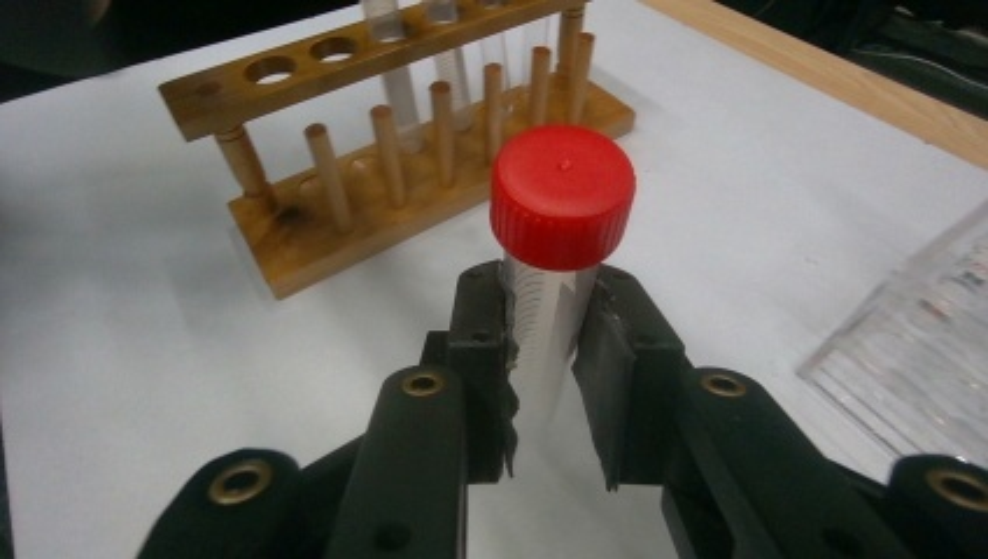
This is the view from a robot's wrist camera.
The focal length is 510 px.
Suppose the image is cut down the middle and the two halves trade places. Would the part of the wooden rack at pixel (320, 217) then sit in the right-hand half?
a. no
b. yes
Answer: b
In a selfie-style mirrored version of this photo, is the wooden rack at pixel (320, 217) on the right side?
a. no
b. yes
Answer: b
